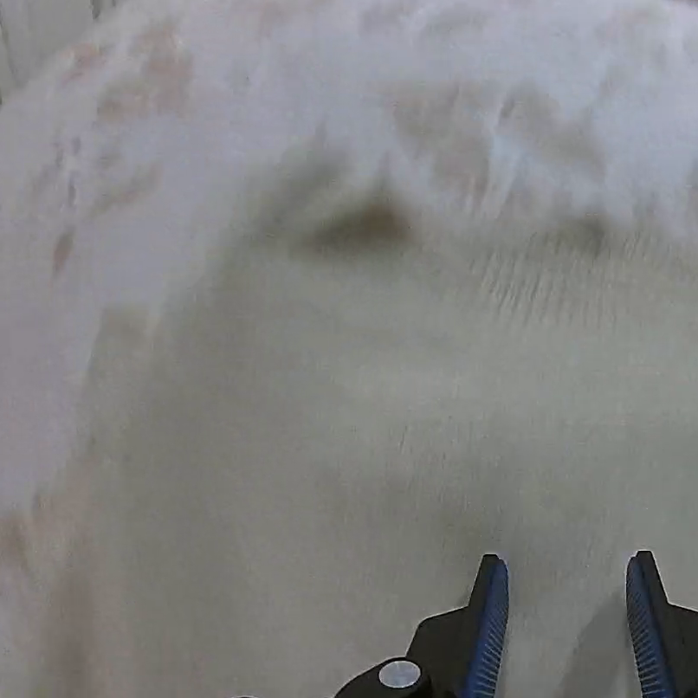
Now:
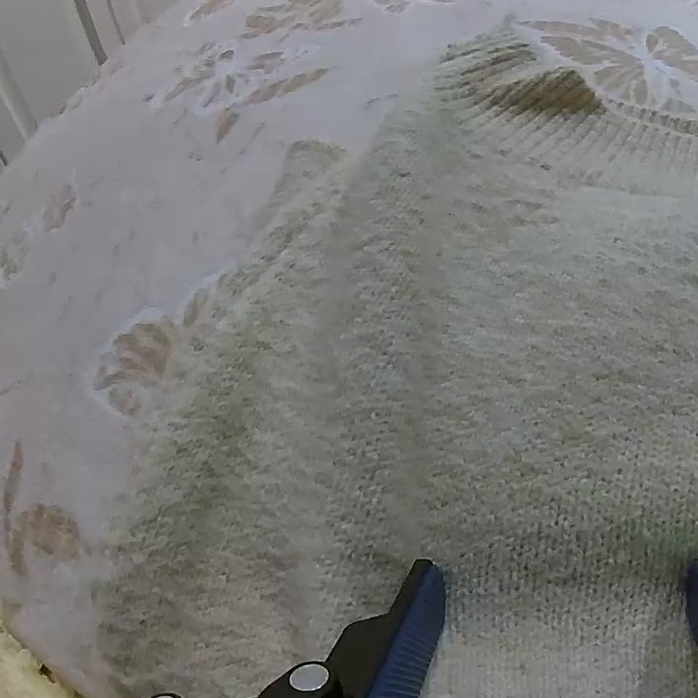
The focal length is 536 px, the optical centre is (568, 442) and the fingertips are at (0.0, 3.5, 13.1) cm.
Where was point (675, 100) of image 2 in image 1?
[520, 186]
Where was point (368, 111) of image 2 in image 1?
[190, 242]
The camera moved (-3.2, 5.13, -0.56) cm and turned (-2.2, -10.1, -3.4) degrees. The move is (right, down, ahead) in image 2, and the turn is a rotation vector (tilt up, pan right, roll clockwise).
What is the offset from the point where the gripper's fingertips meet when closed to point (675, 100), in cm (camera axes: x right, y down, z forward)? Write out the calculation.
Match in image 1: (520, 186)
Lens distortion: too large to triangulate
Estimated depth ≈ 24.3 cm
Right of the camera ≈ 5.8 cm
Down from the camera ≈ -18.6 cm
Offset = (right, down, depth) - fingertips = (5.8, -18.6, 24.3) - (0.0, 3.5, 13.1) = (5.8, -22.1, 11.2) cm
Would closing now pinch that exact spot? no
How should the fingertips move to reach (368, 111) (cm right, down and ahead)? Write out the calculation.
Match in image 1: (190, 242)
Lens distortion: too large to triangulate
Estimated depth ≈ 21.7 cm
Right of the camera ≈ -10.0 cm
Down from the camera ≈ -16.6 cm
Offset = (right, down, depth) - fingertips = (-10.0, -16.6, 21.7) - (0.0, 3.5, 13.1) = (-10.0, -20.1, 8.6) cm
Would closing now pinch that exact spot? no
